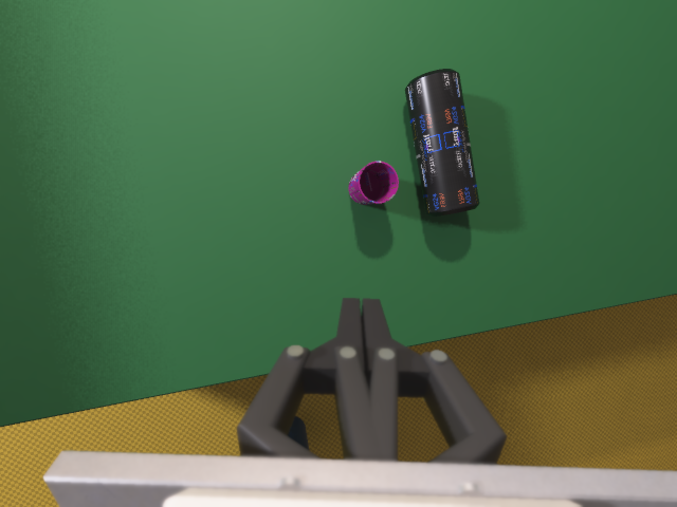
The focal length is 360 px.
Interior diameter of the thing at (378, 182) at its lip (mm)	35
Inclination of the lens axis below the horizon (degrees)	79
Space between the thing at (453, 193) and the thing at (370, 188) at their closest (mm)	35
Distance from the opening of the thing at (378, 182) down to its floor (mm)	46
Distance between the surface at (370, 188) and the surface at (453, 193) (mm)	83
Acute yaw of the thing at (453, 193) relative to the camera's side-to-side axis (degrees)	79
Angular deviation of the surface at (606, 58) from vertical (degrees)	90
